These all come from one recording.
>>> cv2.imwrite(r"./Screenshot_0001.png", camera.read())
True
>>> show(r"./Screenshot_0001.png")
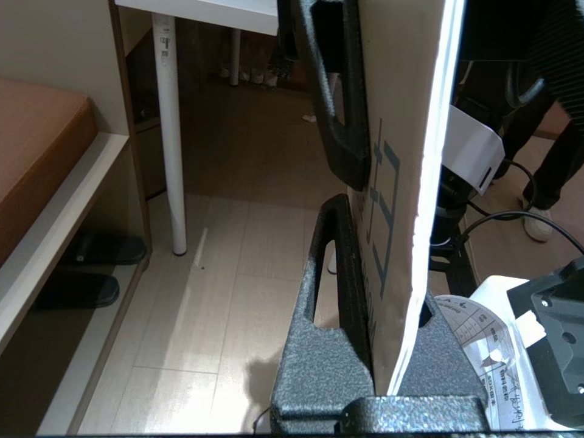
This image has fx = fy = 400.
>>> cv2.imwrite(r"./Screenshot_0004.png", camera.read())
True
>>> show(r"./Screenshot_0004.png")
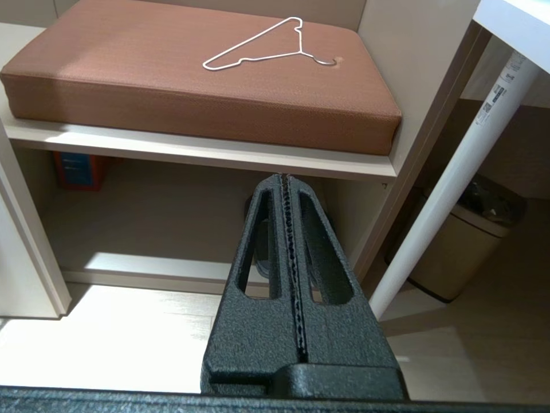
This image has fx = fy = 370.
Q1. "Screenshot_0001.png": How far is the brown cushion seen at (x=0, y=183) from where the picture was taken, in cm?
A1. 58.4

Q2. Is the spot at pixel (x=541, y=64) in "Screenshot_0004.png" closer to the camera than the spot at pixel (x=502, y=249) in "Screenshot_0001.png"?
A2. Yes

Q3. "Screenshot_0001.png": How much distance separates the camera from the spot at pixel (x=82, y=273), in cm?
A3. 97.1

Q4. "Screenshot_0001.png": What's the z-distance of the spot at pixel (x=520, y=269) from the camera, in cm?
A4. 136.8

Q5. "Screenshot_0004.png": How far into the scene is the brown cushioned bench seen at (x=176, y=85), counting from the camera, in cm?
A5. 59.6

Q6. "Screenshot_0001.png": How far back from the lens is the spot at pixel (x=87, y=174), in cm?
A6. 75.3

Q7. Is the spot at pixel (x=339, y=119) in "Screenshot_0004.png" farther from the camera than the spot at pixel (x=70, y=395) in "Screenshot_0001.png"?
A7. No

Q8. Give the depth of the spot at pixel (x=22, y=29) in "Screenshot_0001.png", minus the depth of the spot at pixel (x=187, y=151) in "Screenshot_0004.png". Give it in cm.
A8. 9.4

